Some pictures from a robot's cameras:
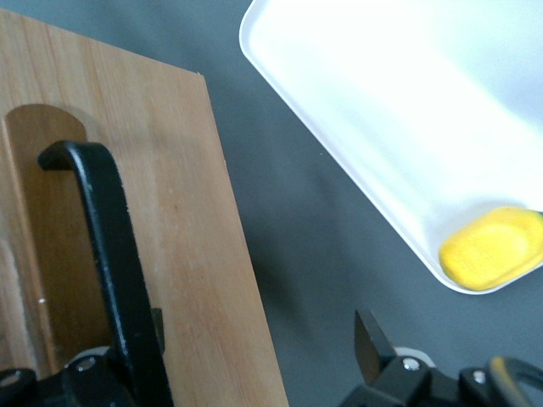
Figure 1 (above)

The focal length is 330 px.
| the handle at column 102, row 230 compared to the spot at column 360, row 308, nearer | The handle at column 102, row 230 |
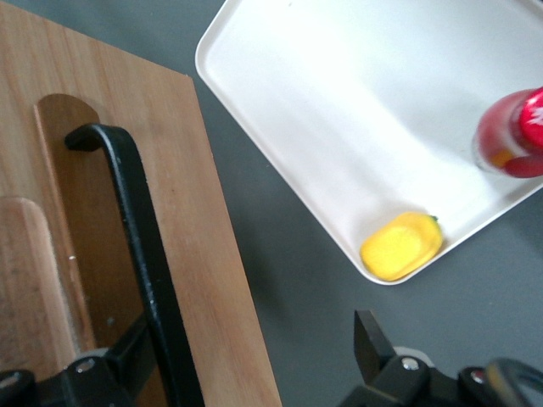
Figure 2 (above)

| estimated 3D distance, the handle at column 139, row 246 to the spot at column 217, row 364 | 9.3 cm |
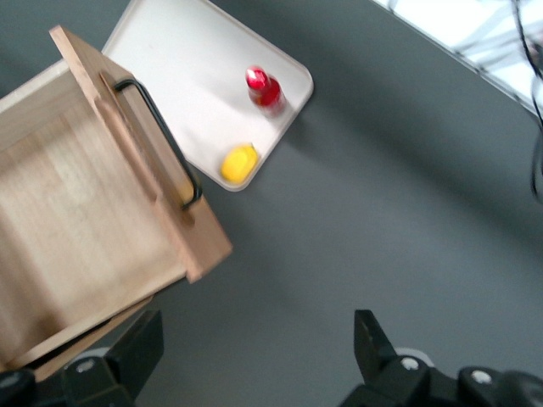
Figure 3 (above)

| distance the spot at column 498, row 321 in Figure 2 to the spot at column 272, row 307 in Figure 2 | 24.5 cm |
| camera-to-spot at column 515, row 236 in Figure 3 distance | 60.8 cm |
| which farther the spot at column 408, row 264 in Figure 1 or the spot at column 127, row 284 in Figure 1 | The spot at column 408, row 264 in Figure 1 |
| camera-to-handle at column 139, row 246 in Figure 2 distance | 12.0 cm |
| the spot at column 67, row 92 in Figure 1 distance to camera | 15.6 cm |
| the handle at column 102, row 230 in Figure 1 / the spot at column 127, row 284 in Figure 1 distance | 1.9 cm |
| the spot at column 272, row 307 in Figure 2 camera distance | 42.3 cm |
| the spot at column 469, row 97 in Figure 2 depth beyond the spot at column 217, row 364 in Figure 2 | 12.4 cm |
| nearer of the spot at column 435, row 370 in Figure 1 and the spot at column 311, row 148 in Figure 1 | The spot at column 435, row 370 in Figure 1 |
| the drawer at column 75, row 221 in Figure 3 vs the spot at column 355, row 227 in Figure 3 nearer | The drawer at column 75, row 221 in Figure 3 |
